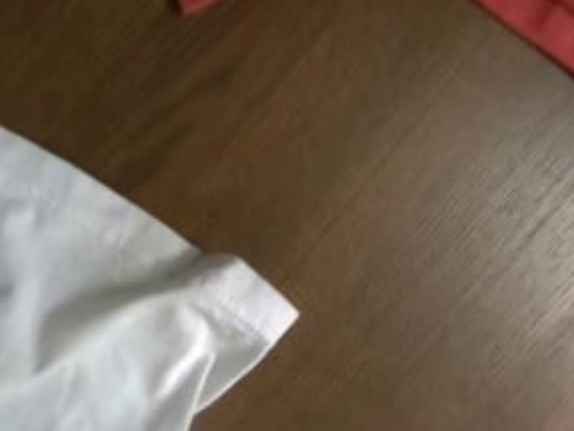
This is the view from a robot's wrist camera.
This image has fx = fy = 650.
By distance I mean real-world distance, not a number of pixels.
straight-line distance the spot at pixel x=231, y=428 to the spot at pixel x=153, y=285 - 7.4 cm
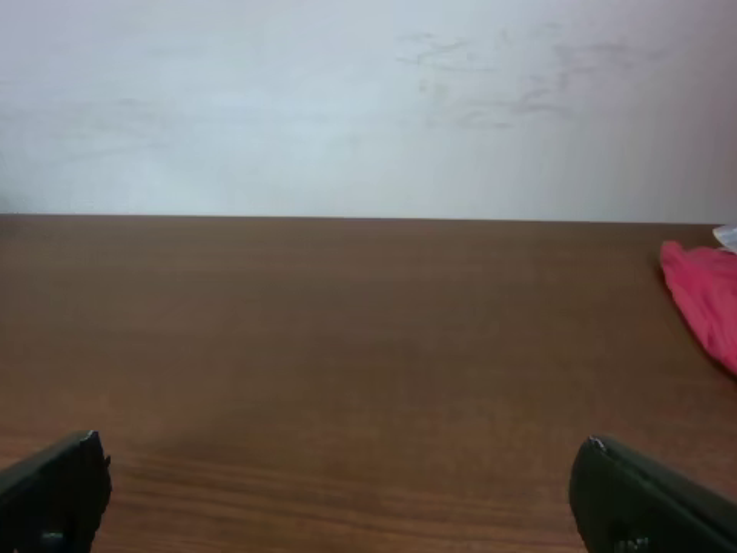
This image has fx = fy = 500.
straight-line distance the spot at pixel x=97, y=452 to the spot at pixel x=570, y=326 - 40.1 cm
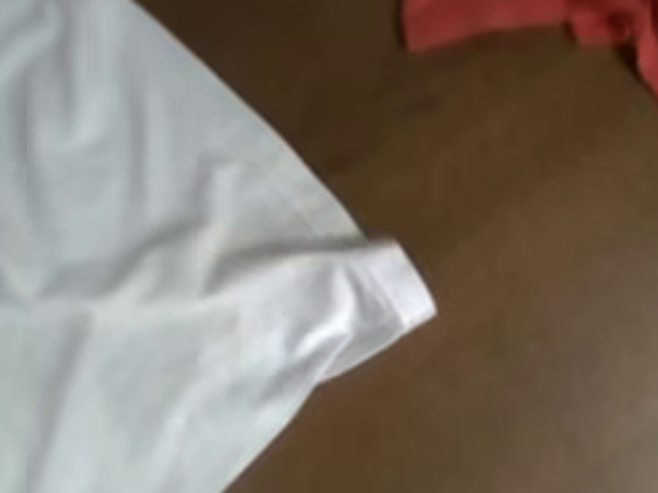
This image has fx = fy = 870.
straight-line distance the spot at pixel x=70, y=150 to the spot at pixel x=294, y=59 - 12.1 cm
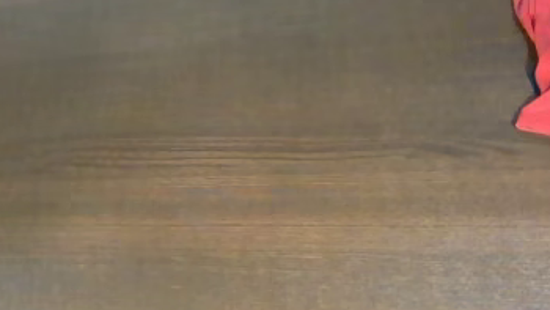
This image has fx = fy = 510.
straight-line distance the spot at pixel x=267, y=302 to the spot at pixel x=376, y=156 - 18.6 cm
